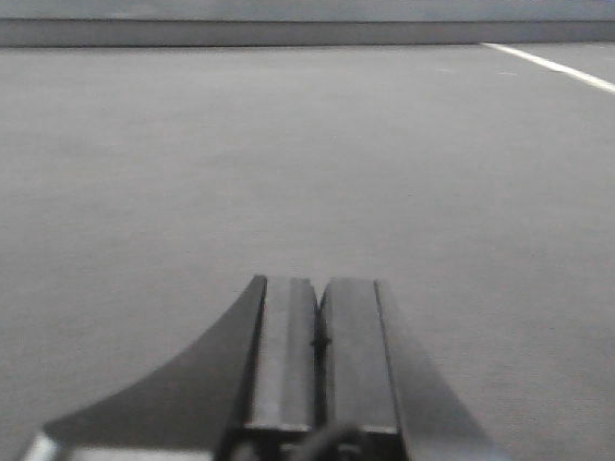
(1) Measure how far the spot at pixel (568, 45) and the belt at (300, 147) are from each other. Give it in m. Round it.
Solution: 1.00 m
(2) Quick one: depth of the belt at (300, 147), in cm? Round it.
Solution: 54 cm
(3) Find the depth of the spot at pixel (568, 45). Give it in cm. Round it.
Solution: 125 cm
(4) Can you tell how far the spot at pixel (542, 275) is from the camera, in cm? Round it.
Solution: 37 cm
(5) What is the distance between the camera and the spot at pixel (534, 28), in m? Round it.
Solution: 1.25 m
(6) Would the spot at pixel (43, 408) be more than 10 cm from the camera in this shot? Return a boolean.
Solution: True
